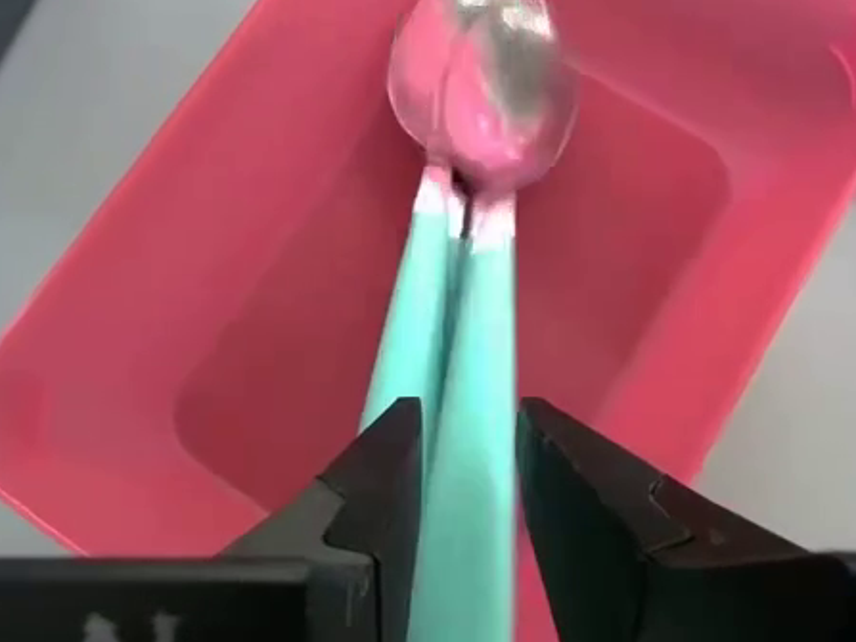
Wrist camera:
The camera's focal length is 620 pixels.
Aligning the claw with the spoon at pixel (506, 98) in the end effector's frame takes 11 millimetres to the right and 53 millimetres up.
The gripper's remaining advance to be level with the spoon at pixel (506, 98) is 75 millimetres.
